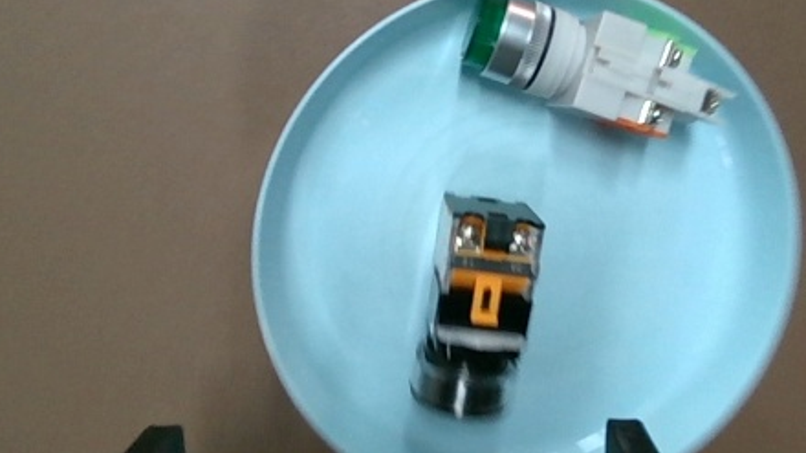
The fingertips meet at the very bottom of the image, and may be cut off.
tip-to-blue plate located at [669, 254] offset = 0.091 m to the right, 0.024 m up, 0.093 m forward
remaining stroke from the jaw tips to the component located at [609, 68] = 0.054 m
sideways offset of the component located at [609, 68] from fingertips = 0.059 m to the right
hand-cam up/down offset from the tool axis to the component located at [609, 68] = 0.088 m up
